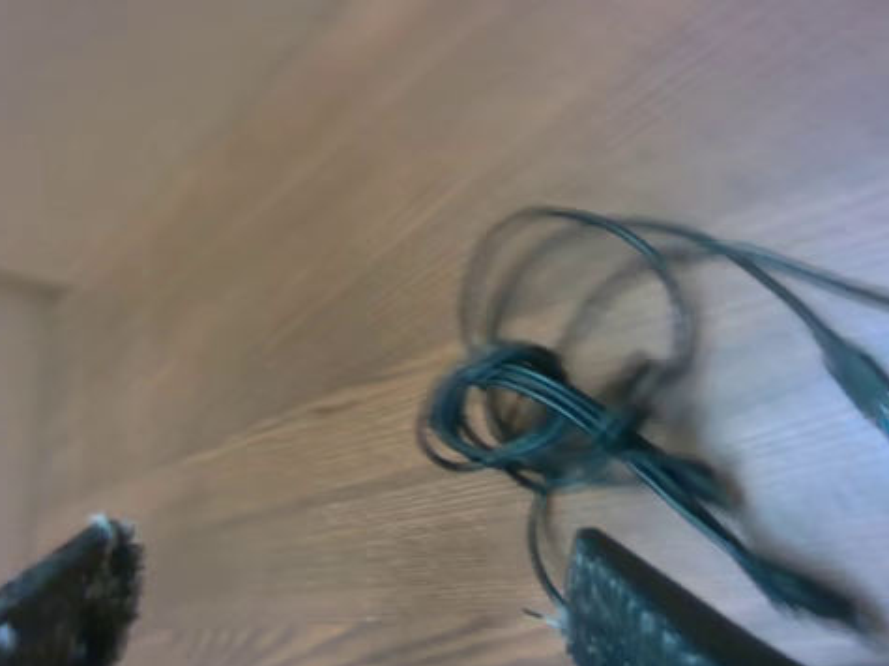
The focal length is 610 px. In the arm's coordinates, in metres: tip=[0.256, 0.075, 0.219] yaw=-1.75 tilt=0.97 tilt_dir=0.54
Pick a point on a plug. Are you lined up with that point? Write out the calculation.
Plug: pixel (880, 399)
Where the gripper would land, going straight down: (747, 511)
Error right in the image ≈ 0.051 m
Error up in the image ≈ 0.043 m
Image right, in the arm's axes = (cos(yaw), sin(yaw)) = (cos(-1.75), sin(-1.75)) = (-0.178, -0.984)
Image up, in the arm's axes = (-sin(yaw), cos(yaw)) = (0.984, -0.178)
Move = error right × image right + error up × image up = 0.051 × (-0.178, -0.984) + 0.043 × (0.984, -0.178) = (0.033, -0.058) m
Target = tip + move = (0.256, 0.075) + (0.033, -0.058) = (0.289, 0.017) m
Length of the move = √(0.033² + (-0.058)²) = 0.067 m
Lined up (within 0.02 m)? 0.067 ≥ 0.02, so no
